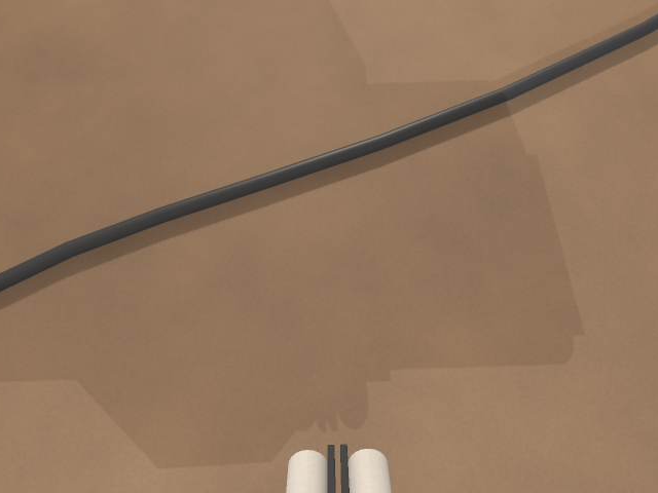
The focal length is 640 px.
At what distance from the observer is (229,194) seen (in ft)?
0.573

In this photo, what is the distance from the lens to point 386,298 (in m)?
0.162

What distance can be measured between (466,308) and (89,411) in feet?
0.308

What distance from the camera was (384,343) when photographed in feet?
0.513

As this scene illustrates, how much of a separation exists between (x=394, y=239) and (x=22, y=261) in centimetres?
9.9

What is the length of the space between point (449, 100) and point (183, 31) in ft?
0.300

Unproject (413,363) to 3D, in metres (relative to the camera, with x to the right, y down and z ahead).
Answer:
(0.020, 0.028, 0.154)

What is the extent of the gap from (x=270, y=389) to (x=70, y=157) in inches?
3.67

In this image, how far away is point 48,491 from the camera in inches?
5.50

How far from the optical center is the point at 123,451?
5.66 inches

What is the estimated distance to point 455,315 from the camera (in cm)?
16.0

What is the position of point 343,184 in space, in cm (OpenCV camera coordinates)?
(0.4, -1.8, 18.0)

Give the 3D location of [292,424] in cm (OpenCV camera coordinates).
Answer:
(-0.8, 4.1, 14.7)

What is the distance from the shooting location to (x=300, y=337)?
0.157 m

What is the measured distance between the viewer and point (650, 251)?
168mm

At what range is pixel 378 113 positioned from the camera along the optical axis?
194mm
